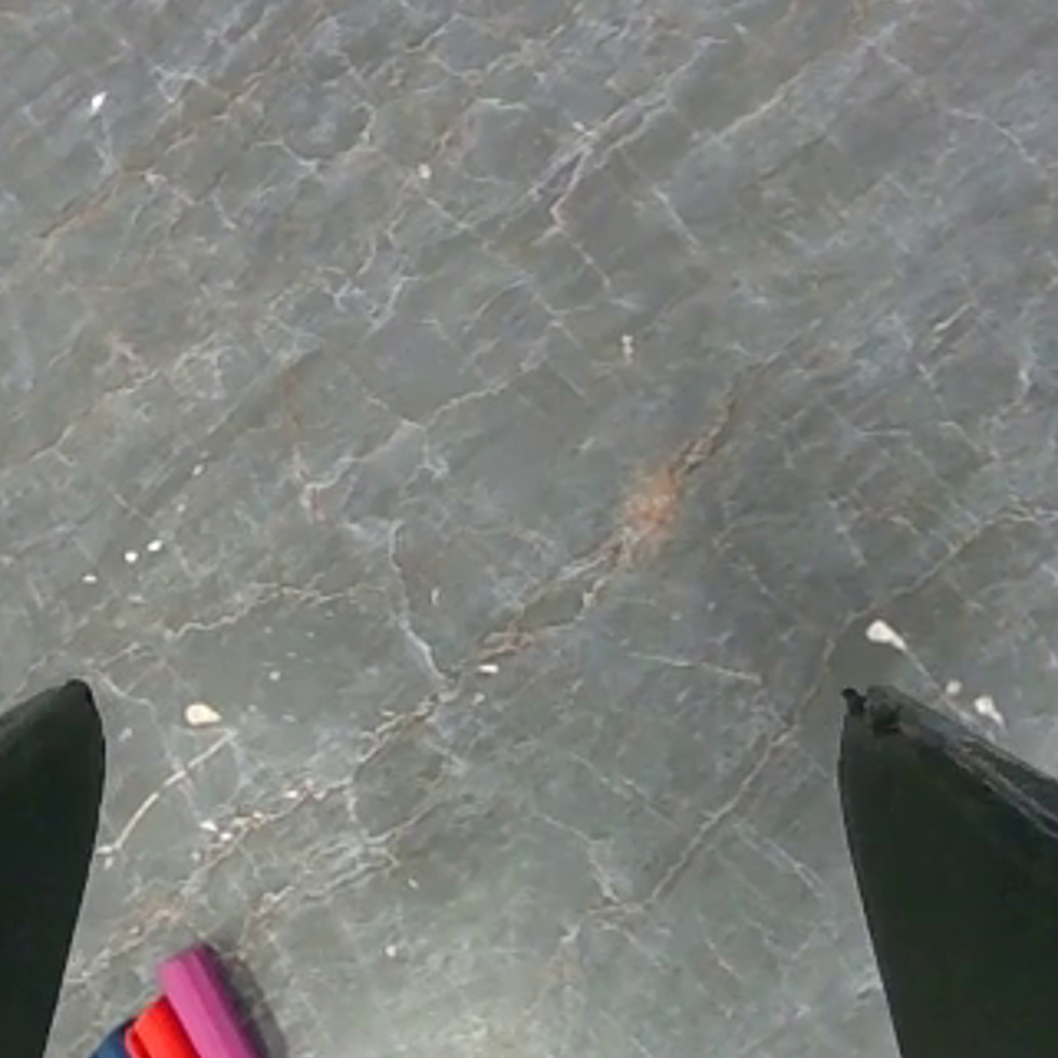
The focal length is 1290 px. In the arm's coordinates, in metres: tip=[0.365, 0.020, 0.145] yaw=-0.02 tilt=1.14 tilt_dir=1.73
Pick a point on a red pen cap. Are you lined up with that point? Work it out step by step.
Red pen cap: pixel (163, 1049)
Where the gripper would land if lowered vertically: (698, 792)
Offset right in the image ≈ -0.123 m
Offset up in the image ≈ -0.056 m
Image right, in the arm's axes = (cos(yaw), sin(yaw)) = (cos(-0.02), sin(-0.02)) = (1.000, -0.020)
Image up, in the arm's axes = (-sin(yaw), cos(yaw)) = (0.020, 1.000)
Move = offset right × image right + offset up × image up = -0.123 × (1.000, -0.020) + (-0.056) × (0.020, 1.000) = (-0.124, -0.054) m
Target = tip + move = (0.365, 0.020) + (-0.124, -0.054) = (0.241, -0.034) m
Length of the move = √((-0.124)² + (-0.054)²) = 0.135 m
Lined up (within 0.02 m)? 0.135 ≥ 0.02, so no
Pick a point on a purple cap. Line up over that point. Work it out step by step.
Purple cap: pixel (192, 977)
Where the gripper would land if lowered vertically: (698, 792)
Offset right in the image ≈ -0.115 m
Offset up in the image ≈ -0.040 m
Image right, in the arm's axes = (cos(yaw), sin(yaw)) = (cos(-0.02), sin(-0.02)) = (1.000, -0.020)
Image up, in the arm's axes = (-sin(yaw), cos(yaw)) = (0.020, 1.000)
Move = offset right × image right + offset up × image up = -0.115 × (1.000, -0.020) + (-0.040) × (0.020, 1.000) = (-0.116, -0.038) m
Target = tip + move = (0.365, 0.020) + (-0.116, -0.038) = (0.249, -0.018) m
Length of the move = √((-0.116)² + (-0.038)²) = 0.122 m
Lined up already (within 0.02 m)? 0.122 ≥ 0.02, so no
